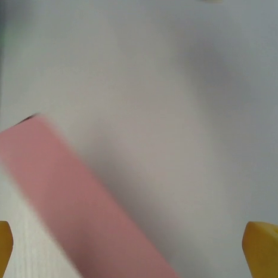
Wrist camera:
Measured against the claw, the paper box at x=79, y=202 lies left.
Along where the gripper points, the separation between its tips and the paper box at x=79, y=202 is 3.9 centimeters.
